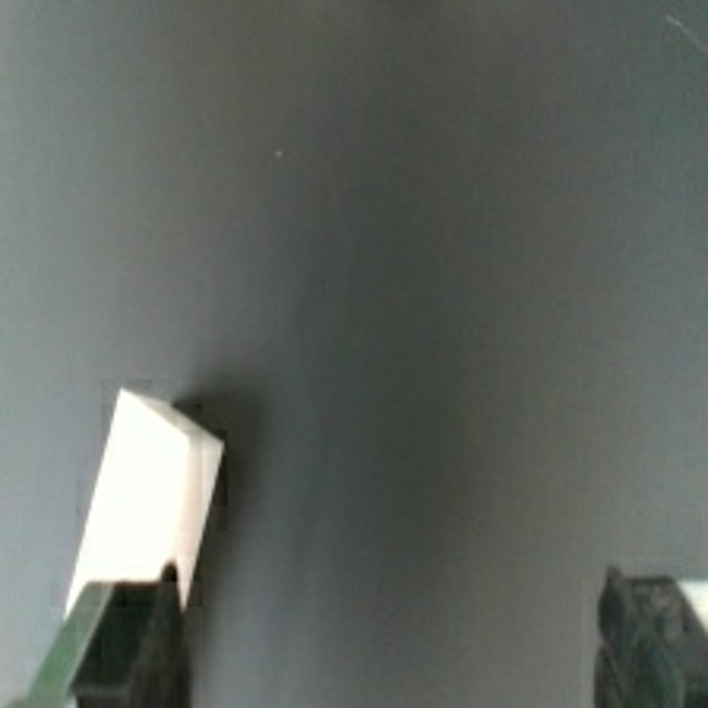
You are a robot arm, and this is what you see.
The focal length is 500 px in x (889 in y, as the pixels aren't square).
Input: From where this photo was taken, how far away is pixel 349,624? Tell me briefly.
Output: Roughly 157 millimetres.
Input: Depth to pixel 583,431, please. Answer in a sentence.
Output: It's roughly 158 millimetres from the lens.
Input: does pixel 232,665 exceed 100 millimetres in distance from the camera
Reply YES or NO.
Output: YES
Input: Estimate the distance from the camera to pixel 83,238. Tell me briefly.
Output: Somewhere near 171 millimetres.
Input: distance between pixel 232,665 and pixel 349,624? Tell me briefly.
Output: Around 38 millimetres, point to point.
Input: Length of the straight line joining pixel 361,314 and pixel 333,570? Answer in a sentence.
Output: It's about 47 millimetres.
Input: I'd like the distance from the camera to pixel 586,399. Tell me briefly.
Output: Roughly 159 millimetres from the viewpoint.
